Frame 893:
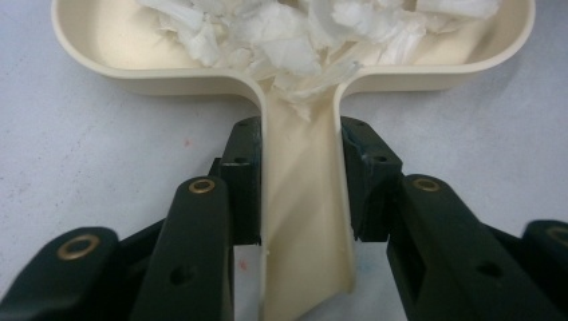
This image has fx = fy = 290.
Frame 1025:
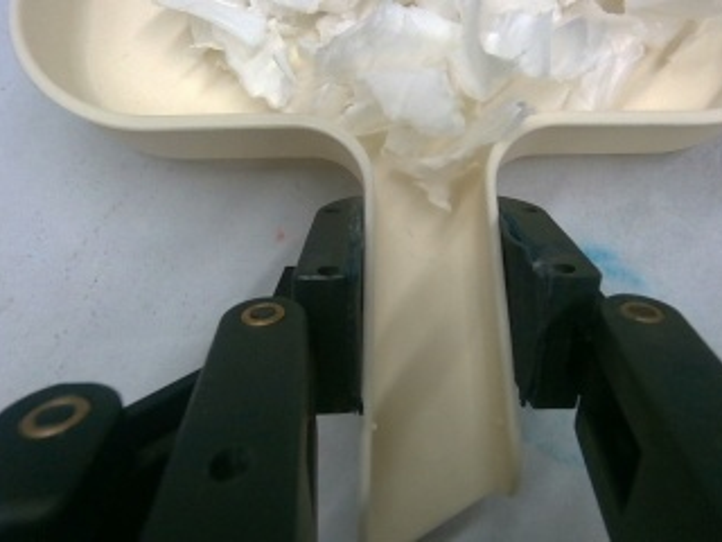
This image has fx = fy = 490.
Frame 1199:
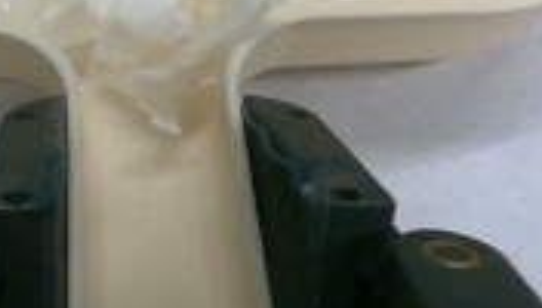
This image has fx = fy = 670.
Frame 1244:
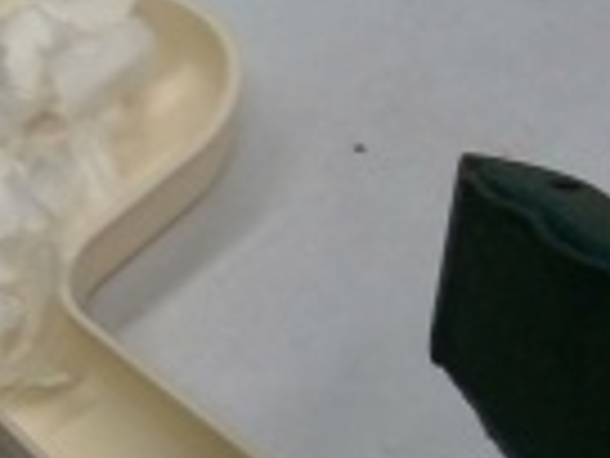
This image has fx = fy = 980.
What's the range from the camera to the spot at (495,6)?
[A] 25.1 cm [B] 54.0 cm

A

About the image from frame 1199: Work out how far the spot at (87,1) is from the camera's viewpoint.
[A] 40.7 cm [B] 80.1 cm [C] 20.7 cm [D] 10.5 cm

D

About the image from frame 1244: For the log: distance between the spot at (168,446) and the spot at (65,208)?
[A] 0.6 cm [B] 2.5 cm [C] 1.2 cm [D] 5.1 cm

D

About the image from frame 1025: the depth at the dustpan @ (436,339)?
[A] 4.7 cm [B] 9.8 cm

B

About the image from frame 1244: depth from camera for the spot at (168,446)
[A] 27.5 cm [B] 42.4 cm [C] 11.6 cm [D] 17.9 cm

D

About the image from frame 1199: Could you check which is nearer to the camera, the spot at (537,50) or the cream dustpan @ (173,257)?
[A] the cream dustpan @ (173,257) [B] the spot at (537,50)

A

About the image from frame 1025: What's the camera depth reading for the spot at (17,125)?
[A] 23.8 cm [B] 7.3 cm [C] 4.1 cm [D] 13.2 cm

D

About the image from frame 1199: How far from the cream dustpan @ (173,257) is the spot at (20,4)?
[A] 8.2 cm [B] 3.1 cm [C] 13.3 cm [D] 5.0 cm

D

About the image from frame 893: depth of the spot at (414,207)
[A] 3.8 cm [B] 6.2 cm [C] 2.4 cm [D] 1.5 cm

B

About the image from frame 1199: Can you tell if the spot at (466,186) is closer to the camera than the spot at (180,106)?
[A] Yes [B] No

B

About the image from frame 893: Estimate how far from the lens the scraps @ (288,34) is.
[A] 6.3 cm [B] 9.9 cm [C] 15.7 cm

B

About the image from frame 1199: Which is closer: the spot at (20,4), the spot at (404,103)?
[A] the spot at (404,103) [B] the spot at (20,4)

B

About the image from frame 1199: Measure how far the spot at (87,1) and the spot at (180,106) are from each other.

2.2 cm

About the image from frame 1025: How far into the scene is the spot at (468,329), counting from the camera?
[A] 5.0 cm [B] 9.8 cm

B

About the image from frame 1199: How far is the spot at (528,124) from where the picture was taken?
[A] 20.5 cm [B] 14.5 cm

B

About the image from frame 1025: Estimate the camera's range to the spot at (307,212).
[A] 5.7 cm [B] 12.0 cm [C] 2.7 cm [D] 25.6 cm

B

